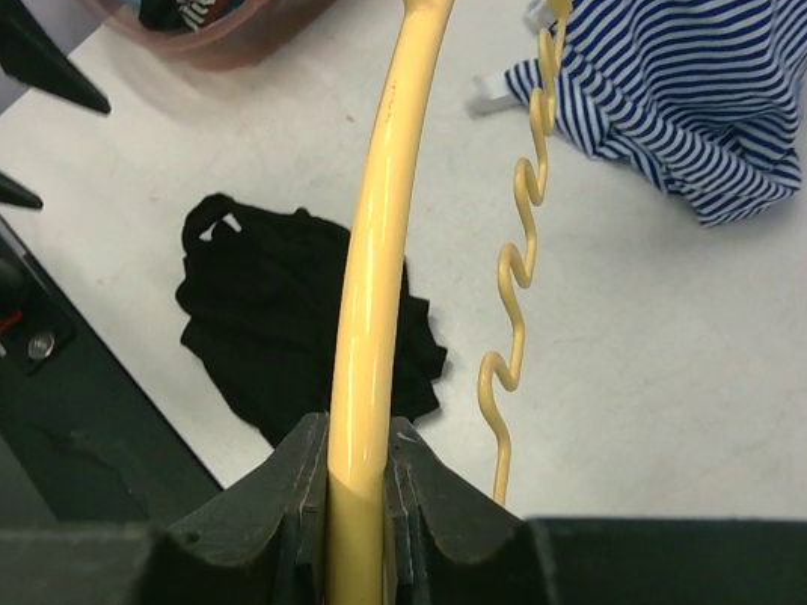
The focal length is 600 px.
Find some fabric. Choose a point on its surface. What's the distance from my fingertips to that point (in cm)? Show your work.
Where the fingertips would meet: at (345, 420), depth ≈ 14.9 cm
Fabric: at (681, 82), depth ≈ 41.3 cm
Ahead = object depth − fingertip depth = 41.3 − 14.9 = 26.4 cm
Right of the fingertips ≈ 23.1 cm
Down from the fingertips ≈ -20.4 cm
Straight-line distance = √(ahead² + right² + down²) = √(26.4² + 23.1² + (-20.4)²) = 40.6 cm
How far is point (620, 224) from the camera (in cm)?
52.4
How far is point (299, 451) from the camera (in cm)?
11.4
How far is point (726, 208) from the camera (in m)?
0.47
